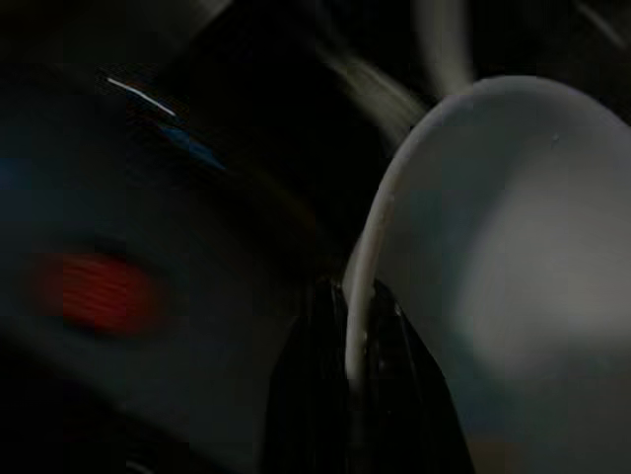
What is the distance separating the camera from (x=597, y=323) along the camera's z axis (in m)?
0.148

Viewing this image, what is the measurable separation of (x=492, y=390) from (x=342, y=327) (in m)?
0.087

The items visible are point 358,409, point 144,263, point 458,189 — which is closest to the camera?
point 358,409

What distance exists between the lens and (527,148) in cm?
13.0

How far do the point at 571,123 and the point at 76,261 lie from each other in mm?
190

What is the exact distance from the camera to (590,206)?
14.1cm

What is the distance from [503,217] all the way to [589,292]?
0.150ft

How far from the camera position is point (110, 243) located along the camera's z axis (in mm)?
171

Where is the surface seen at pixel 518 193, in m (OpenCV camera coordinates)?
(0.069, -0.014, 0.139)

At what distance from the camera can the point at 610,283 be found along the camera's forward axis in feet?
0.485

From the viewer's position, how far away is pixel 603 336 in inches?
5.82

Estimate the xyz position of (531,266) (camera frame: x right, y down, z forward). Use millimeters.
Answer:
(79, 13, 147)

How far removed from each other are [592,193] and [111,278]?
0.626 ft

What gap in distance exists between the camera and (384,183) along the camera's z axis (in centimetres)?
8.7

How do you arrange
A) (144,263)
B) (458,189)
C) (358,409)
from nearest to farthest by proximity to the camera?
(358,409) < (458,189) < (144,263)

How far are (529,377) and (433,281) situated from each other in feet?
0.173

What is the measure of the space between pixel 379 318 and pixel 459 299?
0.231 ft

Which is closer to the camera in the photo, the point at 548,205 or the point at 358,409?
the point at 358,409

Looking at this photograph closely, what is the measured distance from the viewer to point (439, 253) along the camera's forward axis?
0.136m

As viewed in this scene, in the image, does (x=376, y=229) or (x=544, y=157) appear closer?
(x=376, y=229)

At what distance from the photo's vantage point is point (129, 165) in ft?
0.613

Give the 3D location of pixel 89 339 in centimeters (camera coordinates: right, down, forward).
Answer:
(-10.0, 4.7, 17.3)

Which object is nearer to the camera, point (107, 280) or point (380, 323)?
point (380, 323)
